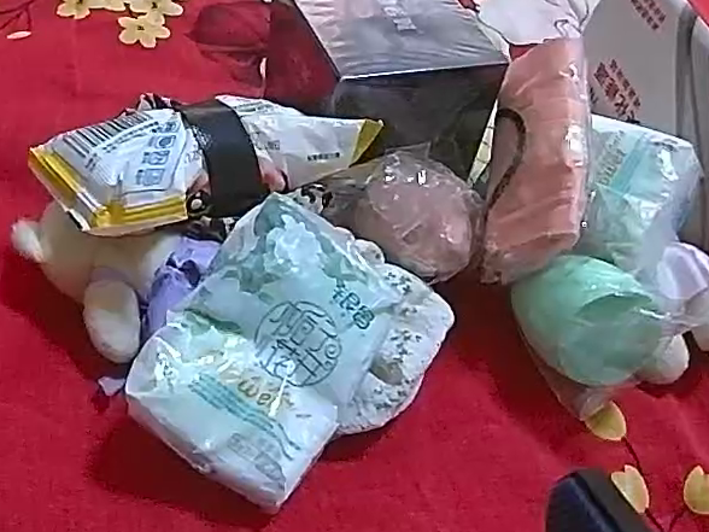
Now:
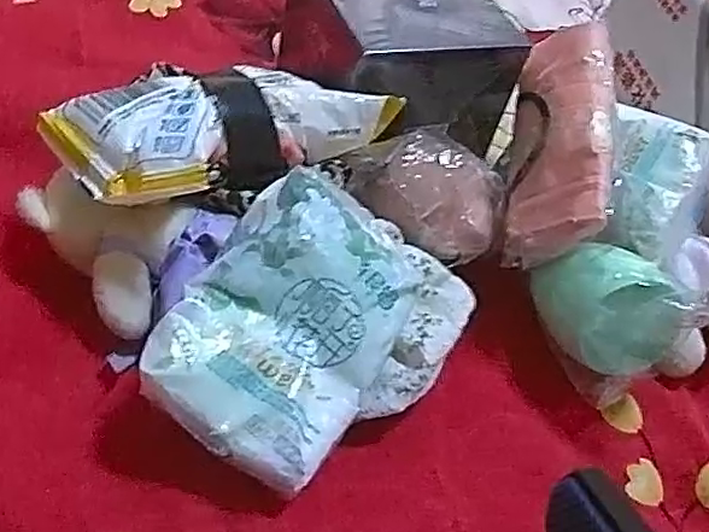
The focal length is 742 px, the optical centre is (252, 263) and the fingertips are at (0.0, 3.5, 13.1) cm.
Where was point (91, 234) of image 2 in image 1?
[82, 263]
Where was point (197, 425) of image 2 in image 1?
[181, 444]
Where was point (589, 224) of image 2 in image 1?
[563, 239]
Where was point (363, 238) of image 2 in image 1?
[339, 260]
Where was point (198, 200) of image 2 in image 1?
[181, 229]
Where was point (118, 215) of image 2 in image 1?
[106, 244]
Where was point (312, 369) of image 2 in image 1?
[291, 388]
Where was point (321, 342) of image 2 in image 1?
[299, 362]
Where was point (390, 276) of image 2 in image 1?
[365, 297]
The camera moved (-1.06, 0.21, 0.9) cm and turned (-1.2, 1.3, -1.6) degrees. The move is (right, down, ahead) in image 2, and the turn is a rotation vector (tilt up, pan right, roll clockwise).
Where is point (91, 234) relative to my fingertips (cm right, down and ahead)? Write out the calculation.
In image 1: (82, 263)
Lens distortion: small
With the camera's turn undone = (82, 263) rotated by (1.2, -1.3, 1.6) degrees = (64, 242)
Parallax in x = 64 - 91 = -27 px
Pixels from centre = 64 - 252 = -188 px
Depth = (focal length * move right - pixels from centre * move ahead) / parallax = (742 * (-1.06) - (-188) * 0.9) / (-27) = (-786.52 - (-169.2)) / (-27) = -617.32 / (-27) = 22.9 cm
Right of the camera = (x - centre x) * depth / focal length = (91 - 252) * 22.9 / 742 = -5.0 cm
Down from the camera = (y - centre y) * depth / focal length = (234 - 263) * 22.9 / 742 = -0.9 cm
Offset = (right, down, depth) - fingertips = (-5.0, -0.9, 22.9) - (0.0, 3.5, 13.1) = (-5.0, -4.4, 9.8) cm
Between the fingers? no
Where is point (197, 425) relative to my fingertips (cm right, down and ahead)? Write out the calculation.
In image 1: (181, 444)
Lens distortion: small
With the camera's turn undone = (181, 444) rotated by (1.2, -1.3, 1.6) degrees = (160, 426)
Parallax in x = 160 - 197 = -37 px
Pixels from centre = 160 - 252 = -92 px
Depth = (focal length * move right - pixels from centre * move ahead) / parallax = (742 * (-1.06) - (-92) * 0.9) / (-37) = (-786.52 - (-82.8)) / (-37) = -703.72 / (-37) = 19.0 cm
Right of the camera = (x - centre x) * depth / focal length = (197 - 252) * 19.0 / 742 = -1.4 cm
Down from the camera = (y - centre y) * depth / focal length = (425 - 263) * 19.0 / 742 = 4.1 cm
Offset = (right, down, depth) - fingertips = (-1.4, 4.1, 19.0) - (0.0, 3.5, 13.1) = (-1.4, 0.6, 5.9) cm
Between the fingers? no
